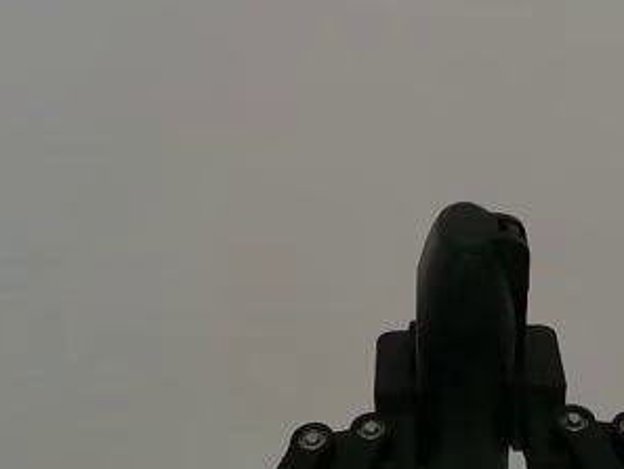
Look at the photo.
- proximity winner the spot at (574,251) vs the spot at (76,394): The spot at (574,251).
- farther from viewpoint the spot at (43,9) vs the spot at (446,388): The spot at (43,9).
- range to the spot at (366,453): 14.8 cm.
